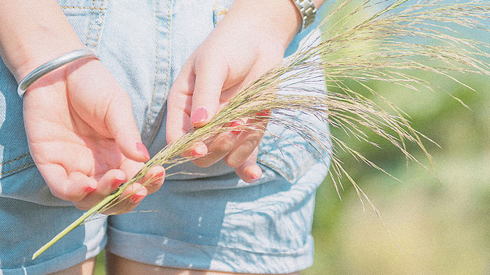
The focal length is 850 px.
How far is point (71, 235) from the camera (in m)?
0.64
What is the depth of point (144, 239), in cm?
65.8
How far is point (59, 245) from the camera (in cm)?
63.2
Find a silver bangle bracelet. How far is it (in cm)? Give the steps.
Location: (53, 67)
Edges: (17, 86), (91, 48)
Span in pixels = sqrt((91 - 17)^2 + (86 - 48)^2) = 83 px
True span ≈ 5.6 cm
Distance = focal length * true span / span in pixels = 850 * 5.6 / 83 = 57.3 cm
